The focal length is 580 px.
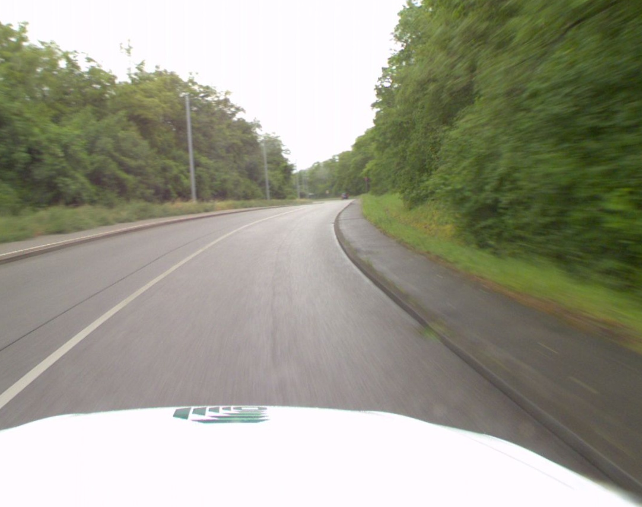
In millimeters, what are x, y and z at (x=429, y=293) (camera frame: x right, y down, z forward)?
(1318, 491, 8107)

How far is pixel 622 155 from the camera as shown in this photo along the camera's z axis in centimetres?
948

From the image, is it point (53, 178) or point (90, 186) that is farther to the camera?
point (90, 186)

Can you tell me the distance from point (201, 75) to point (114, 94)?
92.8 feet

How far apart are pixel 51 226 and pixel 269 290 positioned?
14381mm

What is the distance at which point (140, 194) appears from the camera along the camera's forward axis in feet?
108

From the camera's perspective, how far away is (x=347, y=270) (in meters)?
11.2

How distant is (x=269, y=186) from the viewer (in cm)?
7786

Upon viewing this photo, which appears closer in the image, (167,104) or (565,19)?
(565,19)

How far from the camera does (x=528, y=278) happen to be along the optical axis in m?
8.21

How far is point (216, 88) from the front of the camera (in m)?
73.9

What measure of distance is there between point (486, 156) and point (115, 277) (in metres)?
8.18

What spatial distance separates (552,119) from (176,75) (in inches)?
2318

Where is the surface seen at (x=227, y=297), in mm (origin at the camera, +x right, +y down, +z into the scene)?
(-1415, 623, 8309)

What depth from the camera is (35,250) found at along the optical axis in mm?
13128

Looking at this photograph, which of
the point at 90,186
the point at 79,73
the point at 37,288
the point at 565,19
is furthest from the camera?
the point at 79,73

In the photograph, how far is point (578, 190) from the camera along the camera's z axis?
906 centimetres

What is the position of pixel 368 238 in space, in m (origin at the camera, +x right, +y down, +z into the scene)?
(1.11, -0.46, 16.44)

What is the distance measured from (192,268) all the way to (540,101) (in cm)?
719

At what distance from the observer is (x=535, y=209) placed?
942cm

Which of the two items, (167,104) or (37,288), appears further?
(167,104)

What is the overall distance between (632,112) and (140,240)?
41.7ft

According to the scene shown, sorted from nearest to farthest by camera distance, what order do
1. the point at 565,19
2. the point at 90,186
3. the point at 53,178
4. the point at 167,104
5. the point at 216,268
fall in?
the point at 565,19
the point at 216,268
the point at 53,178
the point at 90,186
the point at 167,104
